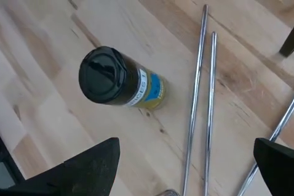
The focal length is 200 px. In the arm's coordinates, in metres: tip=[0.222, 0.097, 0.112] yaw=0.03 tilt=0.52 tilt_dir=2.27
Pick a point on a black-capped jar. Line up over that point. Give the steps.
Black-capped jar: pixel (119, 81)
Going straight down, the gripper lands at: (215, 132)
Gap right in the picture ≈ -0.058 m
Gap up in the picture ≈ 0.044 m
Picture right, in the arm's axes = (cos(yaw), sin(yaw)) = (cos(0.03), sin(0.03)) = (1.000, 0.030)
Picture up, in the arm's axes = (-sin(yaw), cos(yaw)) = (-0.030, 1.000)
Move = gap right × picture right + gap up × picture up = -0.058 × (1.000, 0.030) + 0.044 × (-0.030, 1.000) = (-0.059, 0.042) m
New position = tip + move = (0.222, 0.097) + (-0.059, 0.042) = (0.163, 0.139) m
Length of the move = √((-0.059)² + 0.042²) = 0.072 m
Lined up to begin with (within 0.02 m)? 0.072 ≥ 0.02, so no
